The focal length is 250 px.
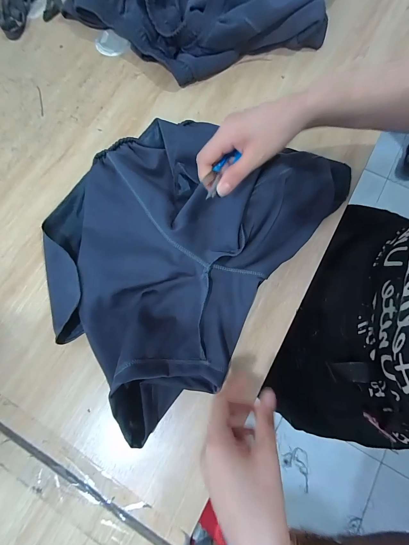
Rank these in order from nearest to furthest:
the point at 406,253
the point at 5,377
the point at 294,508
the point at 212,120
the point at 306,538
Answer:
the point at 306,538 < the point at 406,253 < the point at 5,377 < the point at 212,120 < the point at 294,508

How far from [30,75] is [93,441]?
60.6cm

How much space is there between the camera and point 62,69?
1.475ft

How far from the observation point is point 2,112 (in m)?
0.429

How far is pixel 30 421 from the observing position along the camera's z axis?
1.036ft

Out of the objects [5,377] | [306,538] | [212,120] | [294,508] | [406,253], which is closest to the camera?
[306,538]

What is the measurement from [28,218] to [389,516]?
1489mm

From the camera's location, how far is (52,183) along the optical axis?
394 millimetres

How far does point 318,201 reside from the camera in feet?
1.156

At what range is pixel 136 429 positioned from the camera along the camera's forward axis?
291 millimetres

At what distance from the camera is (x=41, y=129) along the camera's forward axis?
424 millimetres

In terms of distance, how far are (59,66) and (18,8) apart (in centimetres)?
15.3

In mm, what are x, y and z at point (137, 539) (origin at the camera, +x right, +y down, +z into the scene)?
(-75, 303, 286)

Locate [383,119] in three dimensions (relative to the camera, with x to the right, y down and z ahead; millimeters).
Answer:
(203, -173, 285)

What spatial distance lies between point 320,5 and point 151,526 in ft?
2.527

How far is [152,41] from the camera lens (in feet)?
1.405

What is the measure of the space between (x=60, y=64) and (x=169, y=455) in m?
0.652

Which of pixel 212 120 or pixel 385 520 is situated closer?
pixel 212 120

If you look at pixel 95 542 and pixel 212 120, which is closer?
pixel 95 542

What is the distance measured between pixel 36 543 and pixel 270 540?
281 millimetres

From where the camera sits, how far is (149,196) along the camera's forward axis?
0.347m

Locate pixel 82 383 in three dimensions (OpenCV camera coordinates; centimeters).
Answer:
(-15.7, 14.4, 32.5)

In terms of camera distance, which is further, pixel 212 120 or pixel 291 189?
pixel 212 120
